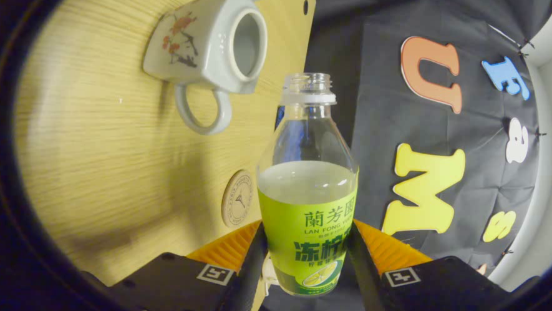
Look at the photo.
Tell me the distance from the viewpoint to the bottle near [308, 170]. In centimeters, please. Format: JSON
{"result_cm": 10.6}

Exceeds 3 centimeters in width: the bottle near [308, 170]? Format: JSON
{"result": true}

